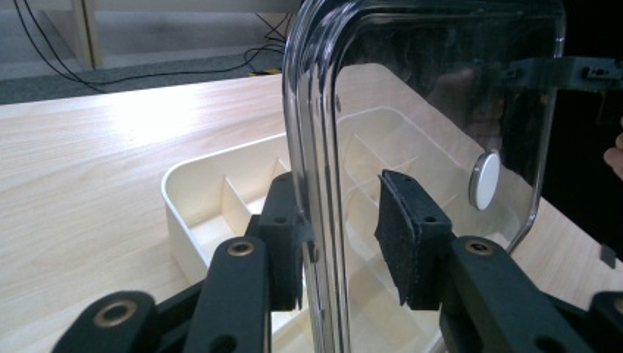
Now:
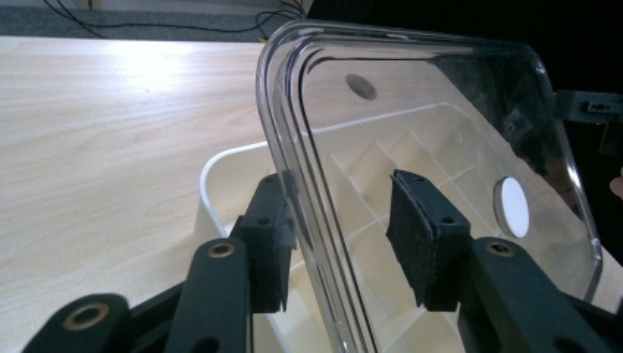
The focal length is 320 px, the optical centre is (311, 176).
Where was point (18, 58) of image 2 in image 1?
[32, 117]
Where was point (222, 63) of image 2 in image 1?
[195, 101]
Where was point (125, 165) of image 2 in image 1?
[117, 187]
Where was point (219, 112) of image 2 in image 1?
[193, 140]
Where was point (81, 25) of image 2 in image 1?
[86, 85]
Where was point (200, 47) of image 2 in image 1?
[176, 90]
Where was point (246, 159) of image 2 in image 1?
[200, 168]
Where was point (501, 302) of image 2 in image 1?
on the gripper
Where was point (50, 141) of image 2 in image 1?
[59, 175]
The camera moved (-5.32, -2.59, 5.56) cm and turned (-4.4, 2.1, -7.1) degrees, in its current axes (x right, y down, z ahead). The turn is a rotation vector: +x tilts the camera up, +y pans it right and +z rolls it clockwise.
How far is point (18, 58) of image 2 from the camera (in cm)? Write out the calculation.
In image 1: (32, 117)
Lens distortion: small
With the camera's turn undone = (32, 117) rotated by (4.4, -2.1, 7.1) degrees = (16, 52)
Parallax in y = 52 - 58 = -6 px, too small to triangulate
Depth by eye ~ 23.2 cm
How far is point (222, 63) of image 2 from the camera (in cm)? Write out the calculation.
In image 1: (195, 101)
Lens distortion: small
With the camera's turn undone = (195, 101) rotated by (4.4, -2.1, 7.1) degrees = (191, 58)
Parallax in x = 191 - 222 = -31 px
Pixels from centre = 191 - 311 = -120 px
Depth = (focal length * move right - pixels from centre * move ahead) / parallax = (320 * (-5.32) - (-120) * 5.56) / (-31) = (-1702.4 - (-667.2)) / (-31) = -1035.2 / (-31) = 33.4 cm
